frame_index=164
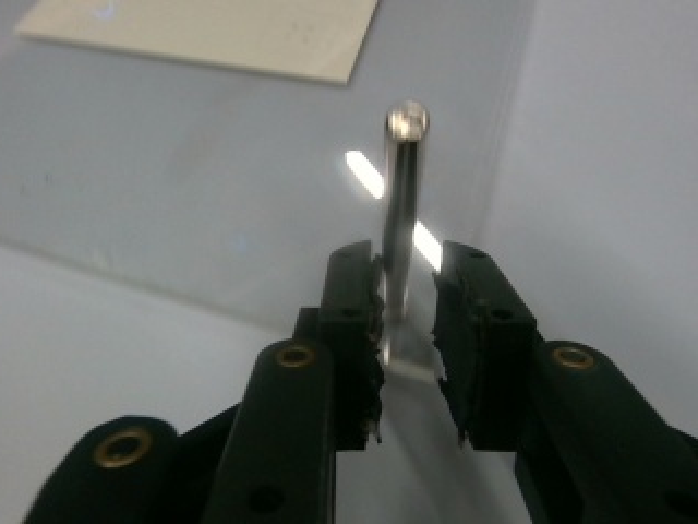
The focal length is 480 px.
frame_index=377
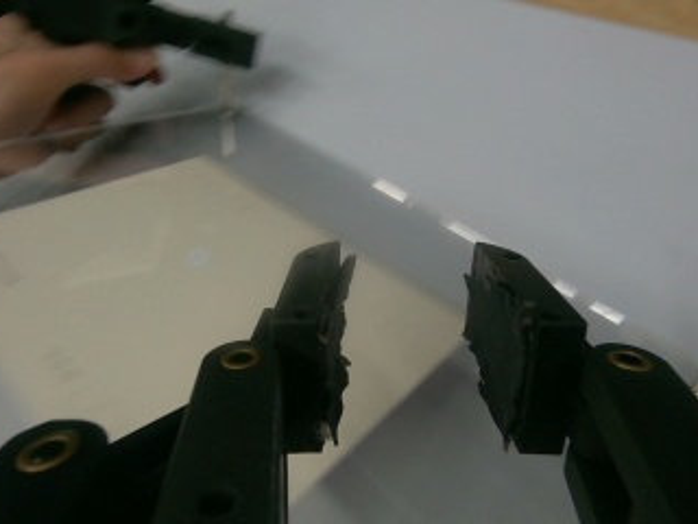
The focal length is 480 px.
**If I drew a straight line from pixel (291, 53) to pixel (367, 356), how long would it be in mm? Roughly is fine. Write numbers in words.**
two hundred sixty-four millimetres

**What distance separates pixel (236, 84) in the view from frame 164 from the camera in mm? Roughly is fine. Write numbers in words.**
one hundred eighty-nine millimetres

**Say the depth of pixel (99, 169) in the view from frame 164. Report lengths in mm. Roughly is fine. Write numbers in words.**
one hundred seventy-six millimetres

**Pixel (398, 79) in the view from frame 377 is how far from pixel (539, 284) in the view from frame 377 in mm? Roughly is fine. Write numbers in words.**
two hundred sixty-eight millimetres

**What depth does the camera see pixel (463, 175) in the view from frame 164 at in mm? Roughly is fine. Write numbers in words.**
one hundred sixty millimetres

